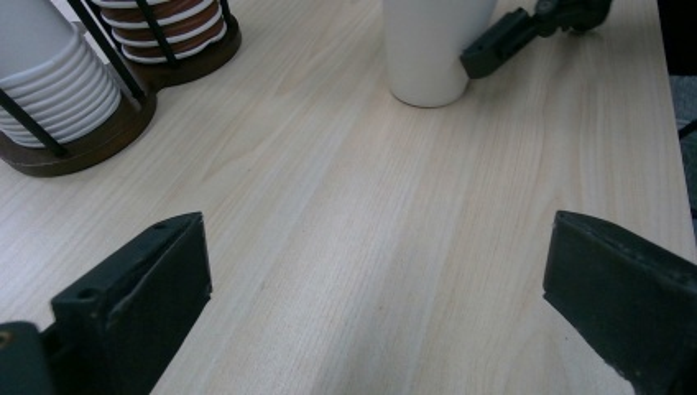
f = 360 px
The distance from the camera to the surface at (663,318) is 6.2cm.
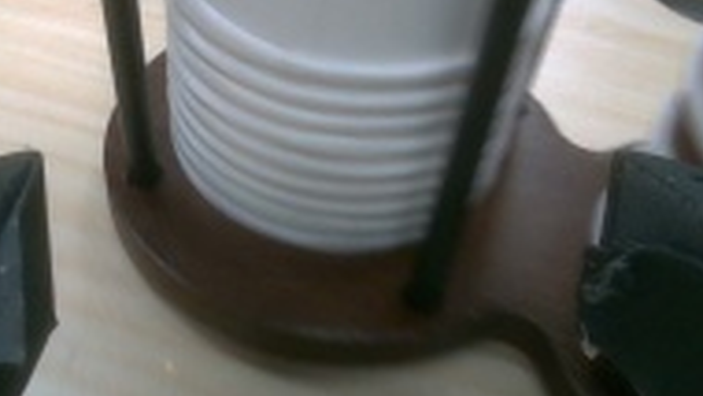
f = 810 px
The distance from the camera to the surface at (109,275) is 16.9cm.
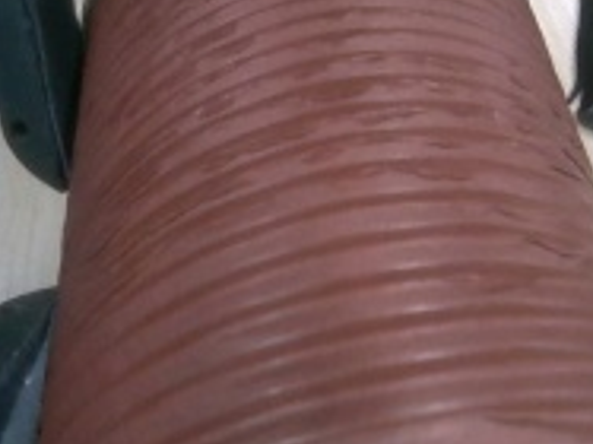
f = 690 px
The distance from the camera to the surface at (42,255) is 17.7cm.
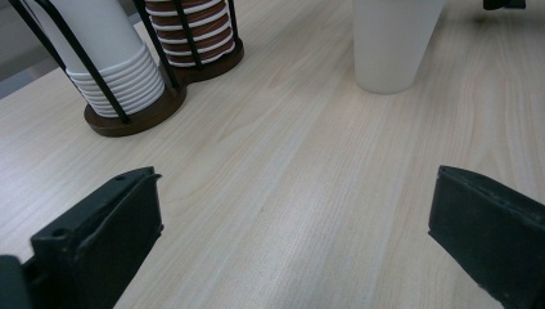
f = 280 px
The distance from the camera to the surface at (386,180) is 19.3cm.
